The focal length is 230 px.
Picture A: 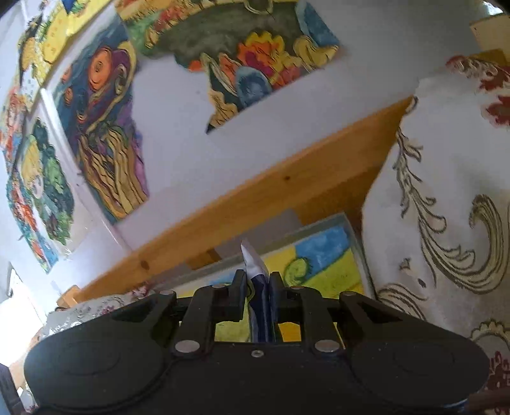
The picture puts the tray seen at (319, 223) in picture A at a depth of 11.1 in.
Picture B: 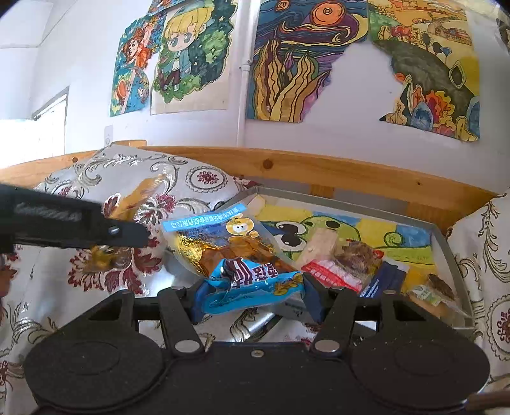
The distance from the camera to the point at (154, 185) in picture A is 15.6 in.
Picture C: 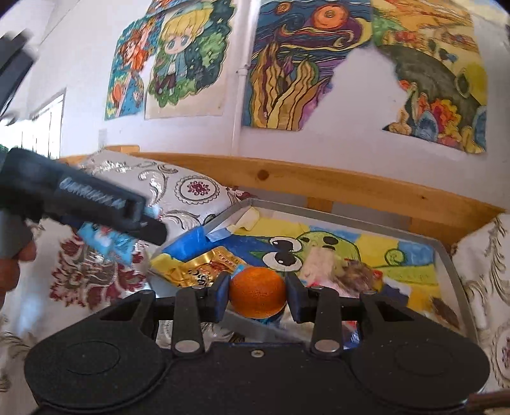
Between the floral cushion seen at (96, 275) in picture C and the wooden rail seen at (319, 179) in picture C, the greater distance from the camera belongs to the wooden rail.
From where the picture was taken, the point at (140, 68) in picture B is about 23.3 in away.
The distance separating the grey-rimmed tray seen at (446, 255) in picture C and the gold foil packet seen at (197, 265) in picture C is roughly 14.1 in.
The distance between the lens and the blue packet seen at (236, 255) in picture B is 5.4 in.
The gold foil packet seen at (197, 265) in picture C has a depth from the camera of 11.1 in.
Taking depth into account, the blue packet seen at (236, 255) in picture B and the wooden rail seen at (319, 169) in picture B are 12.9 in apart.
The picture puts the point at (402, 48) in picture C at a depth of 12.5 in.
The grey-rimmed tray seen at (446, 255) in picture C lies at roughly 10.8 in from the camera.
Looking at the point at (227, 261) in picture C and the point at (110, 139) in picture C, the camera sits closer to the point at (227, 261) in picture C.
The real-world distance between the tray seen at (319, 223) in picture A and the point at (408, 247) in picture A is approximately 5.5 in.
